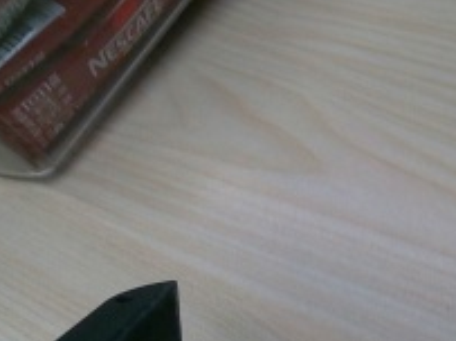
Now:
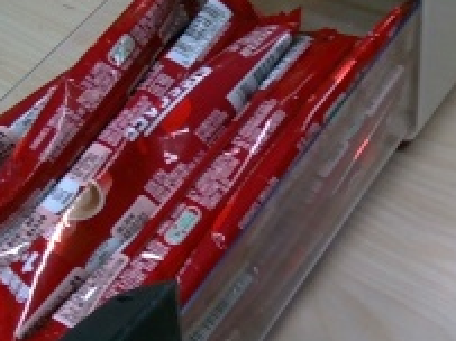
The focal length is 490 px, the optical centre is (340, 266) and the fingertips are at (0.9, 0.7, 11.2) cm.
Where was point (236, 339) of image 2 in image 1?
[60, 93]
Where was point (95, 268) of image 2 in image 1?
out of view
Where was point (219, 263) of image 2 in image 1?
out of view
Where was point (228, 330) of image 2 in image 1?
[44, 69]
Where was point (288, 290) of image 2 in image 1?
[128, 59]
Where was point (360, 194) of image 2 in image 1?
out of view
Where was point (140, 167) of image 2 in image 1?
out of view
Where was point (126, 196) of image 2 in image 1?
out of view
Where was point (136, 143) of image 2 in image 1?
out of view
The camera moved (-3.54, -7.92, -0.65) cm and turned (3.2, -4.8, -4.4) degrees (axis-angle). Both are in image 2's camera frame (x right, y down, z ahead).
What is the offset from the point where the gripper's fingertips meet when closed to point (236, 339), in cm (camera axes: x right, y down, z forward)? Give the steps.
Match in image 1: (60, 93)
Lens distortion: small
Corrected for the turn = (60, 93) rotated by (-3.2, 4.8, 4.4) degrees = (129, 112)
Parallax in y = 112 − 339 = -227 px
Pixels from centre = 112 − 266 = -154 px
Depth = (focal length × move down − pixels from centre × move ahead) / parallax = (490 × (-7.92) − (-154) × (-0.65)) / (-227) = (-3880.8 − 100.1) / (-227) = -3980.9 / (-227) = 17.5 cm
Right of the camera = (x − centre x) × depth / focal length = (236 − 340) × 17.5 / 490 = -3.7 cm
Down from the camera = (y − centre y) × depth / focal length = (339 − 266) × 17.5 / 490 = 2.6 cm
Offset = (right, down, depth) − fingertips = (-3.7, 2.6, 17.5) − (0.9, 0.7, 11.2) = (-4.6, 1.9, 6.3) cm
If I closed now, would that point be between the fingertips? no
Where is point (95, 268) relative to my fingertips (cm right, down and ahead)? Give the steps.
Match in image 1: out of view, so can't triangulate
Depth ≈ 14.5 cm
Right of the camera = (x − centre x) × depth / focal length = (95 − 340) × 14.5 / 490 = -7.2 cm
Down from the camera = (y − centre y) × depth / focal length = (268 − 266) × 14.5 / 490 = 0.1 cm
Offset = (right, down, depth) − fingertips = (-7.2, 0.1, 14.5) − (0.9, 0.7, 11.2) = (-8.1, -0.6, 3.3) cm
If I closed now, would that point be between the fingertips? no
